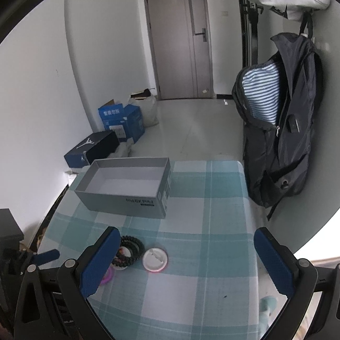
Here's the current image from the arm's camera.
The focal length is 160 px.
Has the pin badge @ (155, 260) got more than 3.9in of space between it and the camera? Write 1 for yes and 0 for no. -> 1
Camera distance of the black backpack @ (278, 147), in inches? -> approx. 11.3in
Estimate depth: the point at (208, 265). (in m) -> approx. 0.197m
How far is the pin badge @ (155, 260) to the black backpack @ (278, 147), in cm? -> approx. 32.6cm
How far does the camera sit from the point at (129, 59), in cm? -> approx. 156.1cm
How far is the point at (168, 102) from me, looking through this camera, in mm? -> approx. 2195mm
